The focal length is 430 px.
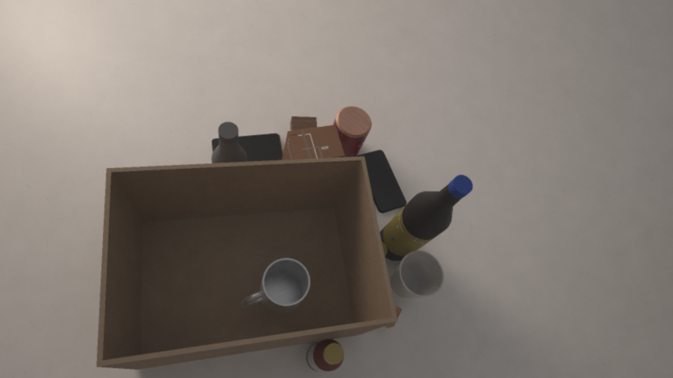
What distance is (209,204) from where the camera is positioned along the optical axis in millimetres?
759

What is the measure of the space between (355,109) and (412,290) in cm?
38.0

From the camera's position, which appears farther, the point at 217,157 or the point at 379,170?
the point at 379,170

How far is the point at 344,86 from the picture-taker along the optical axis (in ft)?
3.326

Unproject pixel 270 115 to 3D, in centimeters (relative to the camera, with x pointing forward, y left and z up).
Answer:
(94.0, 14.5, 16.2)

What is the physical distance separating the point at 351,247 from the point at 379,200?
16.7cm

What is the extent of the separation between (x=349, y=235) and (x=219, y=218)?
255 millimetres

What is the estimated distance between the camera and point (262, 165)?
0.648m

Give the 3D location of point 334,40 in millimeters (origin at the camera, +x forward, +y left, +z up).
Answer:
(1064, 5, 371)

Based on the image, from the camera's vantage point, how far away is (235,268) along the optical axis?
790 mm

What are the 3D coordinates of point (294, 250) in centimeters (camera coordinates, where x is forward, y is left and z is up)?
(82.7, 8.3, -11.9)

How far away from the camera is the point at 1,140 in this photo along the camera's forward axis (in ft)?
2.617

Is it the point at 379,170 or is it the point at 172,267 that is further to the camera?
the point at 379,170

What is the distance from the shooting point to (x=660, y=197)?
1.080m

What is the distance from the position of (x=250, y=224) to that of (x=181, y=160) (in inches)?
7.61

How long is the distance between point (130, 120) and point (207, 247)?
12.42 inches

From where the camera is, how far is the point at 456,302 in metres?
0.856

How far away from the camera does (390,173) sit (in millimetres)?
934

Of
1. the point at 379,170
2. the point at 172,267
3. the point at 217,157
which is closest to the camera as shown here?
the point at 217,157

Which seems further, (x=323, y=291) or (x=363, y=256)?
(x=323, y=291)

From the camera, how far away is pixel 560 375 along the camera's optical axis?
840mm

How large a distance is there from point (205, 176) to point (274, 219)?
22.0 cm

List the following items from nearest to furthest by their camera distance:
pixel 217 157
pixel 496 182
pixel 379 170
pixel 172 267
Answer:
pixel 217 157 < pixel 172 267 < pixel 379 170 < pixel 496 182
